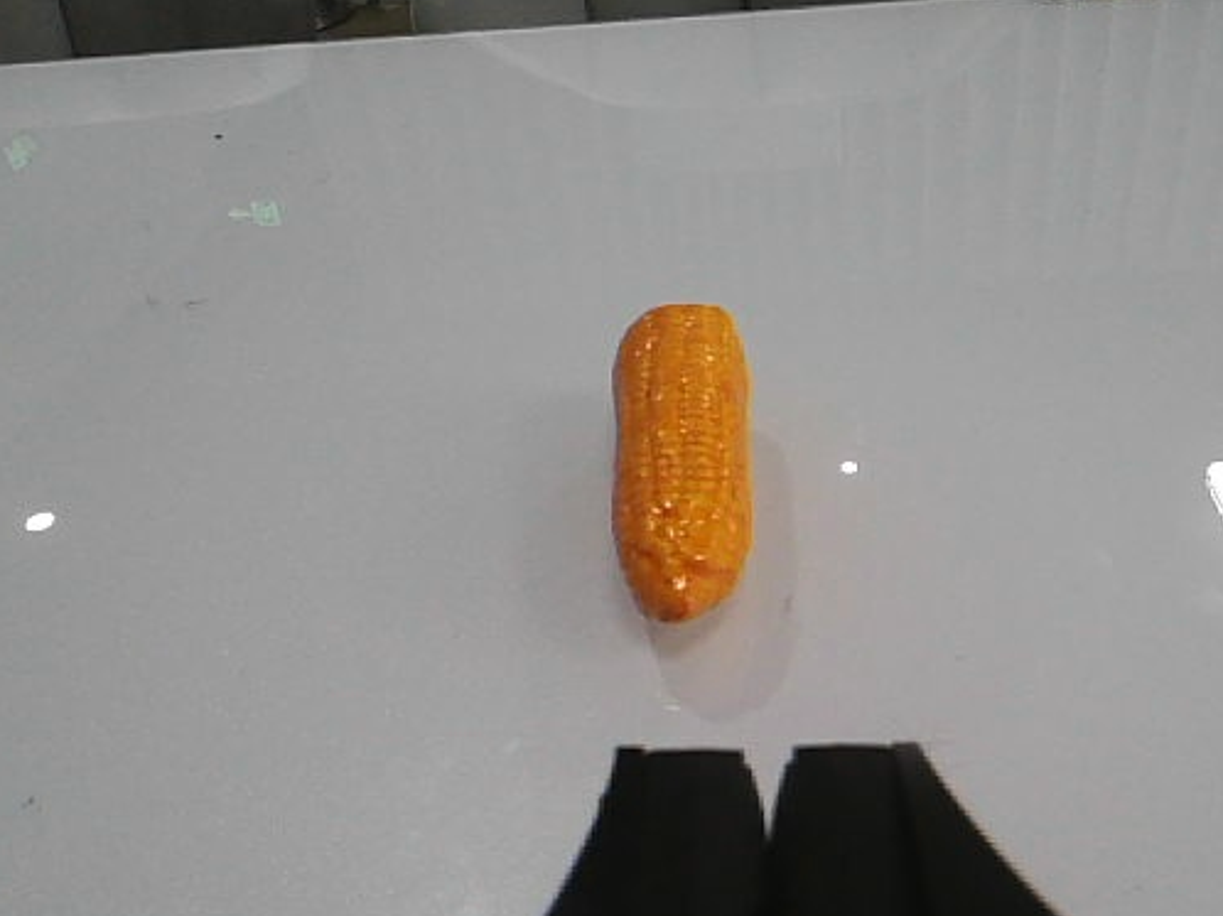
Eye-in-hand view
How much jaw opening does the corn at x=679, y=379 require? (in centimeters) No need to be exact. Something like 4 cm.
